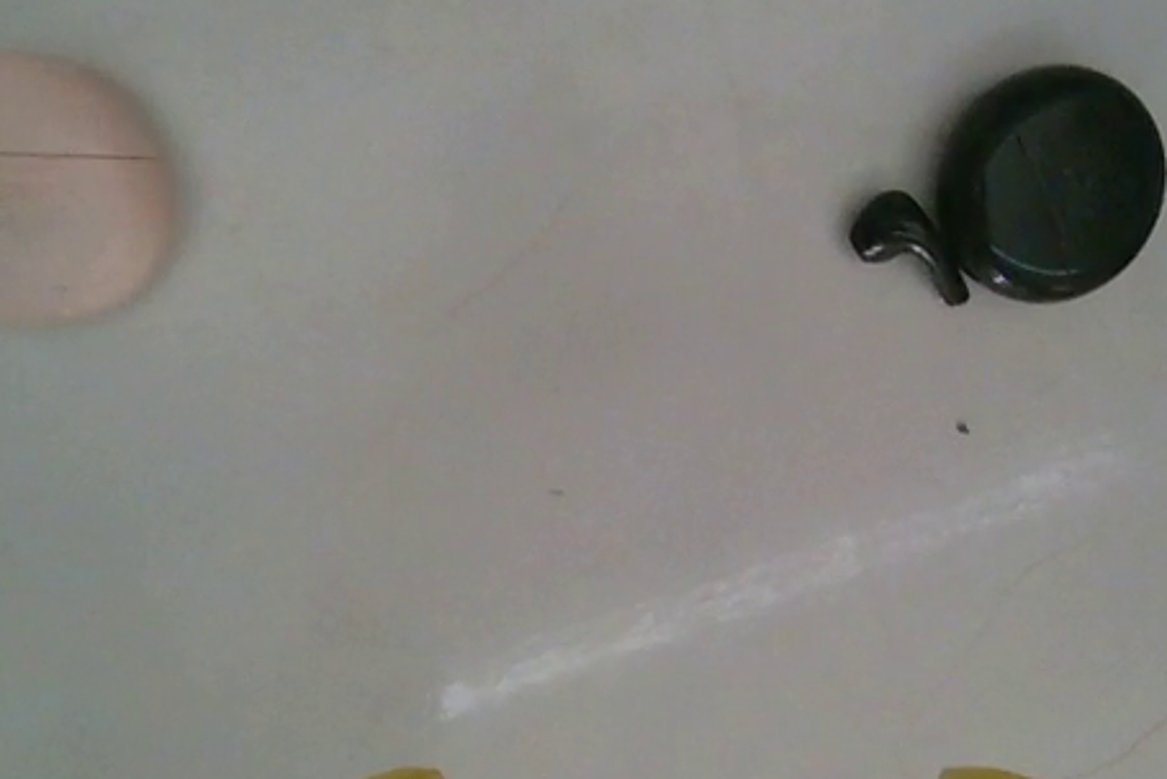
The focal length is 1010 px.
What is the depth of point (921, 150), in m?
0.22
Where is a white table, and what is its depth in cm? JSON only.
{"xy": [628, 471], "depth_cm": 23.0}
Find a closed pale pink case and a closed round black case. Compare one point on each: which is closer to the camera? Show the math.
Closed pale pink case: at (21, 183), depth ≈ 17.9 cm
Closed round black case: at (1052, 181), depth ≈ 20.7 cm
Comparison: 17.9 < 20.7
Closer: closed pale pink case
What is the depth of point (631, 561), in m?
0.24
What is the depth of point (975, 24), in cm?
21.4
